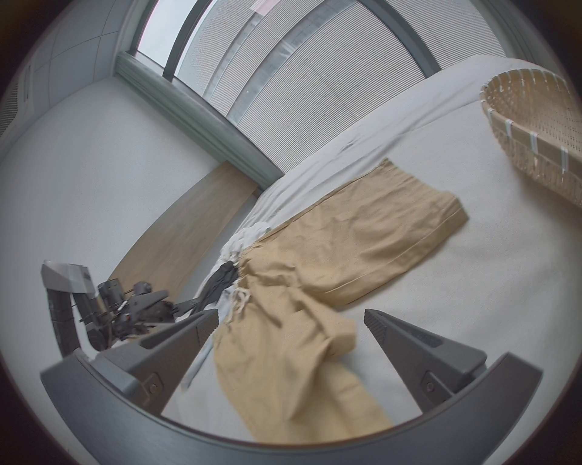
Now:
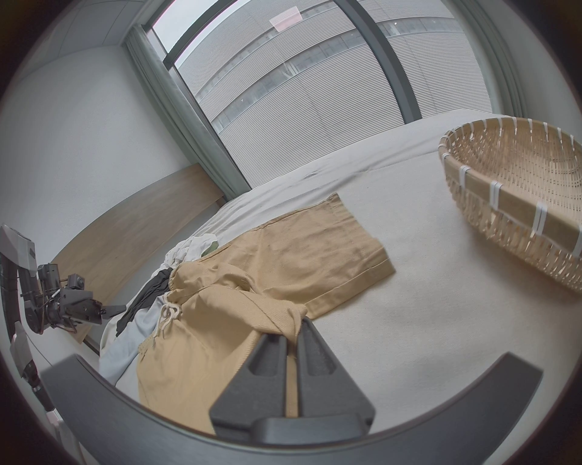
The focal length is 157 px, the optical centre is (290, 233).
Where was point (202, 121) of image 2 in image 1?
[220, 119]
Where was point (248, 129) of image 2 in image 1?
[268, 116]
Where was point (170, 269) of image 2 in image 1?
[229, 262]
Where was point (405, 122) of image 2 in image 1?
[425, 76]
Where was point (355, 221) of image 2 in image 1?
[417, 180]
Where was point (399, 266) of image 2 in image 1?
[471, 213]
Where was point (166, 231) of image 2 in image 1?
[212, 230]
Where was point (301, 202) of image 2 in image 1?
[350, 173]
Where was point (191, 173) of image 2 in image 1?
[222, 172]
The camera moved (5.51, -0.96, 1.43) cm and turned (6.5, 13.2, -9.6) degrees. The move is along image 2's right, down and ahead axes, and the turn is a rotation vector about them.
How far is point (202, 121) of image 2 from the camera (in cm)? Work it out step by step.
In image 1: (220, 119)
Lens distortion: too large to triangulate
Depth ≈ 103.7 cm
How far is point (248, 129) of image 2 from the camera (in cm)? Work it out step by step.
In image 1: (268, 116)
Lens distortion: too large to triangulate
Depth ≈ 106.6 cm
